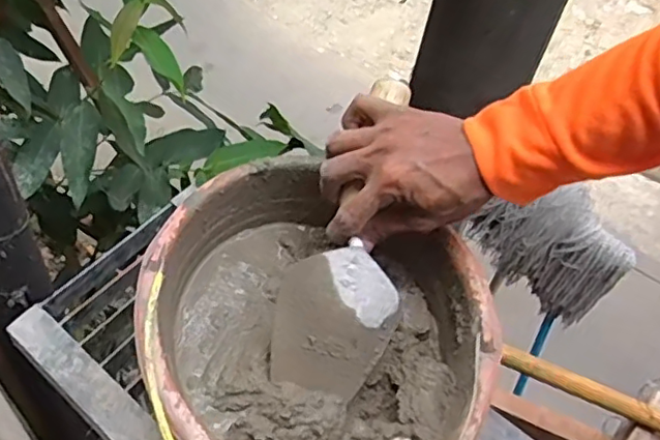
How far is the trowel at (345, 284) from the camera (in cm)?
48.2
